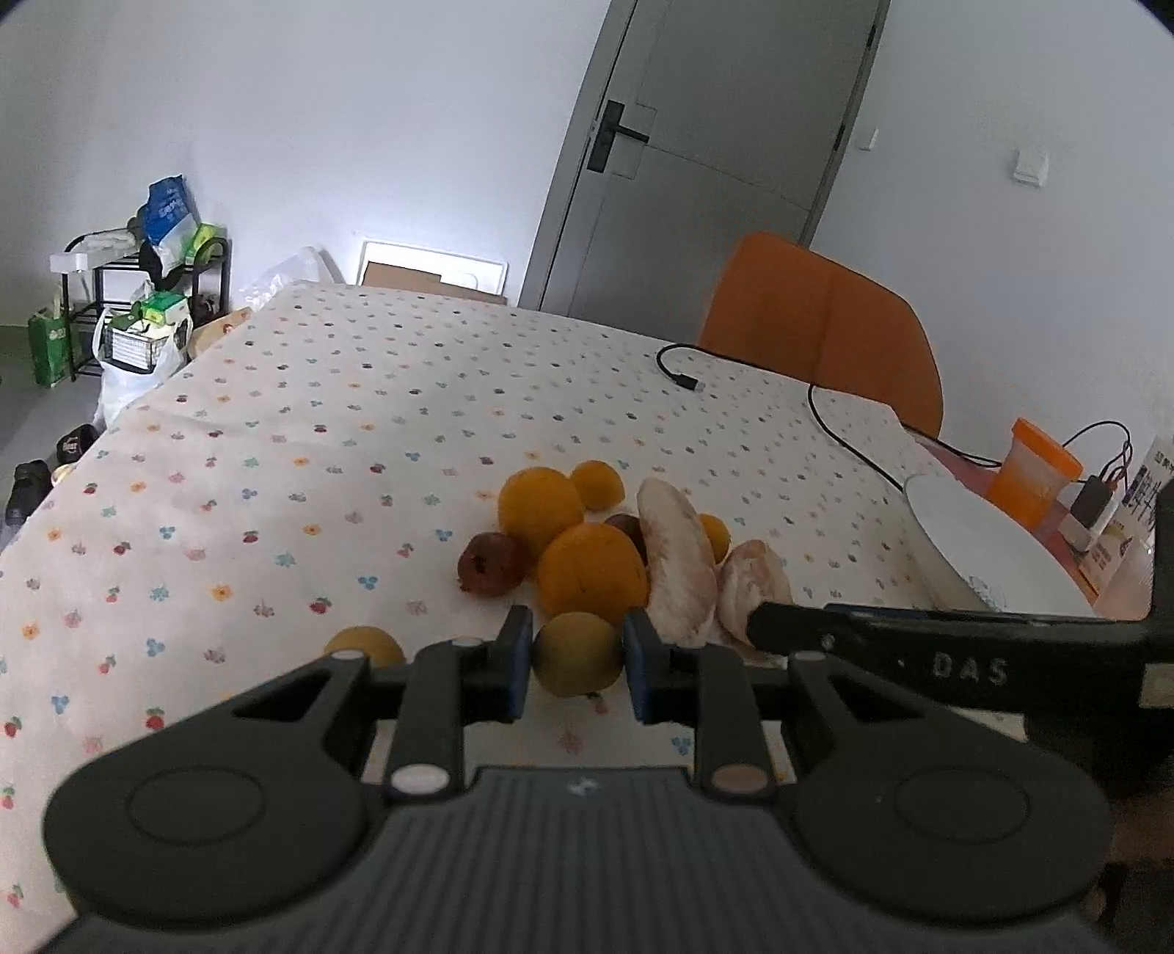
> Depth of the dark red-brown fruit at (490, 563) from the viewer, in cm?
Looks like 19.2 cm.
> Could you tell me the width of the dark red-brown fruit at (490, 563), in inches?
Close to 0.9 in.
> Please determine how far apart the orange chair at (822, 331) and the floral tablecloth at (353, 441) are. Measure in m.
Approximately 0.759 m.
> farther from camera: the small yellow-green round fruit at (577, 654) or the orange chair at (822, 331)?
It's the orange chair.
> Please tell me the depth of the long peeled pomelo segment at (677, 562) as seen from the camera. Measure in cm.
Estimated at 20.5 cm.
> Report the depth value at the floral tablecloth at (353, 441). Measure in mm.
Depth: 258 mm.
